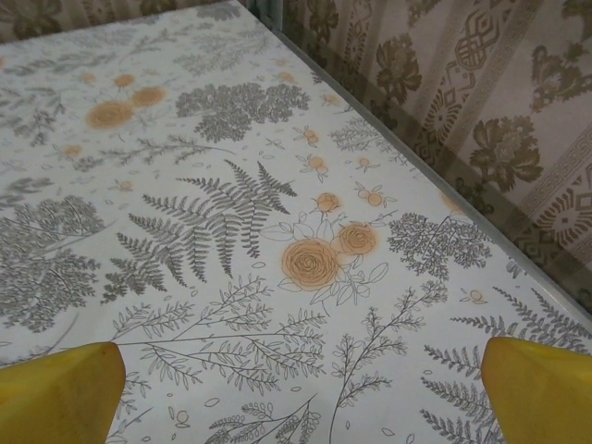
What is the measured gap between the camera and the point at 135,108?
13.44 inches

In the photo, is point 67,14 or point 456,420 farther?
point 67,14

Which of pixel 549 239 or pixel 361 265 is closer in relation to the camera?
pixel 361 265

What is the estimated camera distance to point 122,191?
0.282 m

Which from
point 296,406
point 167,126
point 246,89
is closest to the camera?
point 296,406

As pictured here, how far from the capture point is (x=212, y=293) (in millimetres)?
237

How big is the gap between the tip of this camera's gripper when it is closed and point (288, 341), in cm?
13.4

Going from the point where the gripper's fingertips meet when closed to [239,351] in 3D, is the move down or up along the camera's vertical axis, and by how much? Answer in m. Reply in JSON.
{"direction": "down", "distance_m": 0.042}

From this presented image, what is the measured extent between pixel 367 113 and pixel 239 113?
135 mm

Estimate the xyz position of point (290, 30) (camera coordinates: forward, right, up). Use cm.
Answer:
(51.5, -1.1, 27.5)

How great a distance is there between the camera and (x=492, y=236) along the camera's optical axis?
0.935 ft

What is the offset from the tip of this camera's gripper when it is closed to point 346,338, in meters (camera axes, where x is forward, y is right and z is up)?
(0.133, 0.029, -0.037)

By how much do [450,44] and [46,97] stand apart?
0.374 m

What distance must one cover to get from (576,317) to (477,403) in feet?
0.329

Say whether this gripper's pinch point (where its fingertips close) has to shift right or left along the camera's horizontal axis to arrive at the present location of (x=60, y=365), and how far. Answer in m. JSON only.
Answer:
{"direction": "left", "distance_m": 0.053}

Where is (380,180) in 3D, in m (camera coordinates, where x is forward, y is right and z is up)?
(0.306, 0.069, 0.035)

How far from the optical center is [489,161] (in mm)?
316

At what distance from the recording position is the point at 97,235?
258 mm

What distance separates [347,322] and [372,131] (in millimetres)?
190

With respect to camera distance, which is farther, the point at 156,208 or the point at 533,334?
the point at 156,208

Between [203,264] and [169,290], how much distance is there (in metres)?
0.028

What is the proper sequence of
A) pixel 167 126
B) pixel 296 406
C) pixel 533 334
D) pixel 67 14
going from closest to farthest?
pixel 296 406 → pixel 533 334 → pixel 167 126 → pixel 67 14

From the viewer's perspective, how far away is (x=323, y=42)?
18.13 inches

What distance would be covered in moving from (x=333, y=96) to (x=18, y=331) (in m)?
0.322

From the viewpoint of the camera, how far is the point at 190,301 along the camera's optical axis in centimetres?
23.3

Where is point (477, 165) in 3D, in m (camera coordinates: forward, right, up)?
(0.330, 0.165, 0.052)

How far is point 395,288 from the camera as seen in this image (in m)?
0.249
